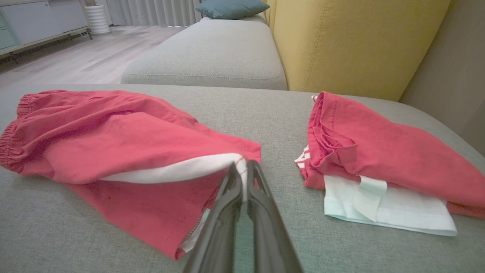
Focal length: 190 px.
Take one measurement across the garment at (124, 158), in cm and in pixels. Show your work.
True size ≈ 12.7 cm
Edges: (96, 209), (157, 98)
Size in the image = √((157 - 96)² + (209 - 98)²) = 127 px
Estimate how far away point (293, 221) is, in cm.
17.9
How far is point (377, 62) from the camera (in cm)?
45.9
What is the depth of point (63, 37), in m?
2.217
